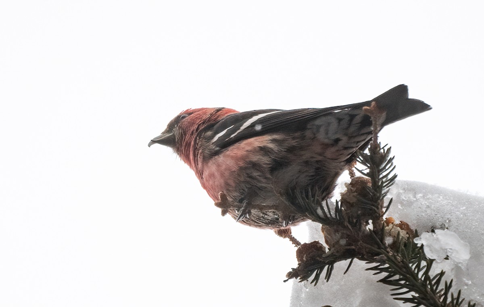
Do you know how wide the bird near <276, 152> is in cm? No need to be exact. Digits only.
6
